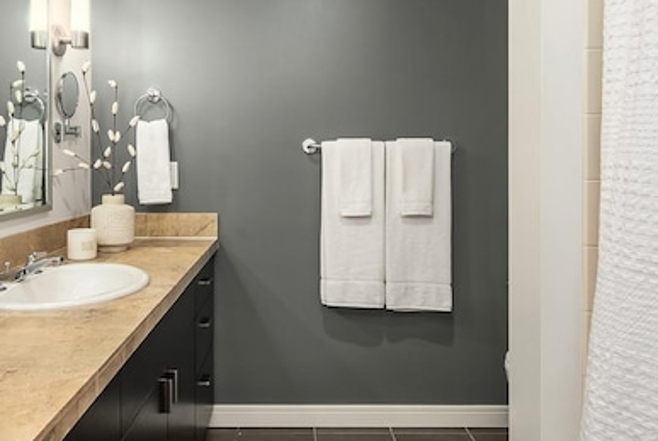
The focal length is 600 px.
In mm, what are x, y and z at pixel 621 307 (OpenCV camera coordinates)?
(494, 147, 1084)

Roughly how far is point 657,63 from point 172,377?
138cm

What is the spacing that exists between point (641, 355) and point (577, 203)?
17.0 inches

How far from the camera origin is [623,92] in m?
1.11

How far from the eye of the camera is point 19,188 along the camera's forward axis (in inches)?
73.9

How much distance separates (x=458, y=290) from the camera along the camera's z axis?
9.18 feet

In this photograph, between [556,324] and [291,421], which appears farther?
[291,421]

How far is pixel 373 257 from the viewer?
2709 millimetres

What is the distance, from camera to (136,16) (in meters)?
2.62

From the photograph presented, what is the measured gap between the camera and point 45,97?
80.9 inches

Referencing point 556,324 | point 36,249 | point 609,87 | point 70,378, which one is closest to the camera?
point 70,378

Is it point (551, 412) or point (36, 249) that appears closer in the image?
point (551, 412)

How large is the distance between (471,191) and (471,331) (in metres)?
0.63

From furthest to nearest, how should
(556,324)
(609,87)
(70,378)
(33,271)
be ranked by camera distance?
1. (33,271)
2. (556,324)
3. (609,87)
4. (70,378)

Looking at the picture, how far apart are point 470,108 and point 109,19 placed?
1.67 metres

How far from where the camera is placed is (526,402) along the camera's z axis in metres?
1.53

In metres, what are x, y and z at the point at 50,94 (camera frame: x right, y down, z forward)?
(-1.02, -0.46, 2.12)

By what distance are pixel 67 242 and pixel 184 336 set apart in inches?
24.0

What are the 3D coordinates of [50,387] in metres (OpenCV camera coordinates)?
(-0.41, 0.25, 0.87)

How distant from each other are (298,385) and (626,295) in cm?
192

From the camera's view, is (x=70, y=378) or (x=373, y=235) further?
(x=373, y=235)

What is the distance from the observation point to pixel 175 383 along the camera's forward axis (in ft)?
5.80

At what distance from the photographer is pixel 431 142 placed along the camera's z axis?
268cm
